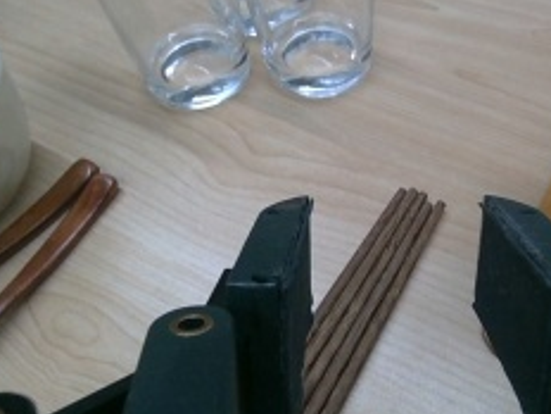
Between the surface at 336,405 and the surface at 533,198, the lens is nearest to the surface at 336,405.
From where the picture was taken, the chopsticks at 355,312 are about 0.215 m away.
The camera is separated from the surface at 193,296 by 0.241 m.
Judging by eye, the surface at 492,300 is 0.091 m from the camera.
Along the camera's viewing axis, the surface at 1,251 is 0.267 m out.
